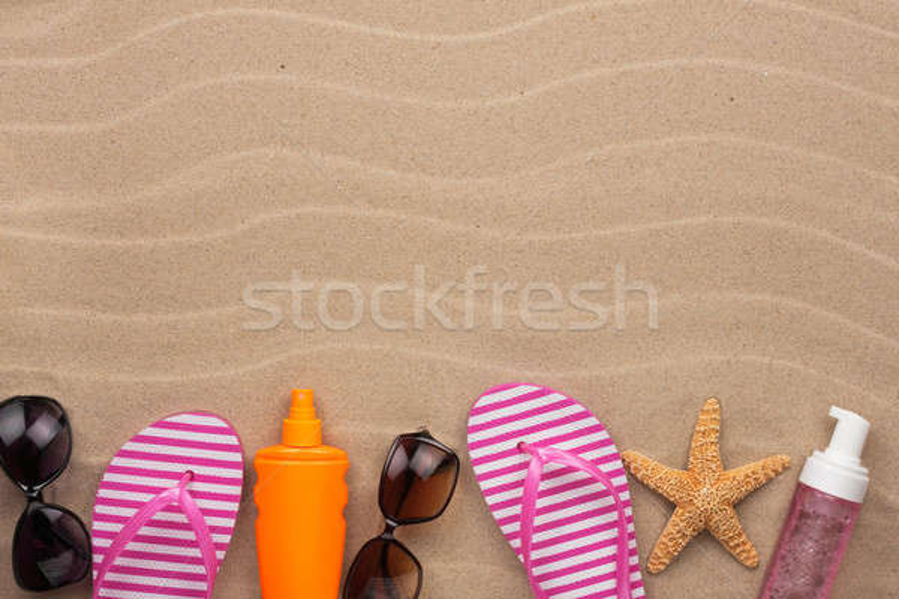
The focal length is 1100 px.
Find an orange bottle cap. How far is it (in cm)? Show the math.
Location: (301, 421)
Endpoints: (301, 390), (301, 447)
Size in the image = 447 − 390 = 57 px
Physical size ≈ 3.9 cm
Distance from the camera = focal length × physical size / size in the image = 1100 × 3.9 / 57 = 75.3 cm
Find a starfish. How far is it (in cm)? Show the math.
Location: (703, 493)
Endpoints: (663, 569), (719, 405)
Size in the image = √((719 − 663)² + (569 − 405)²) = 173 px
Physical size ≈ 12.5 cm
Distance from the camera = focal length × physical size / size in the image = 1100 × 12.5 / 173 = 79.5 cm
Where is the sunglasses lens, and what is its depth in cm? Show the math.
Location: (50, 548)
Endpoints: (48, 589), (50, 505)
Size in the image = √((50 − 48)² + (589 − 505)²) = 84 px
Physical size ≈ 5.9 cm
Distance from the camera = focal length × physical size / size in the image = 1100 × 5.9 / 84 = 77.3 cm
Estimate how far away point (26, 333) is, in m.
0.790
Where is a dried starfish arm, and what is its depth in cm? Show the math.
Location: (706, 442)
Endpoints: (703, 478), (712, 397)
Size in the image = √((712 − 703)² + (478 − 397)²) = 81 px
Physical size ≈ 5.8 cm
Distance from the camera = focal length × physical size / size in the image = 1100 × 5.8 / 81 = 78.8 cm
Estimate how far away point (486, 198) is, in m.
0.796
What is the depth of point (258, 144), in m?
0.792
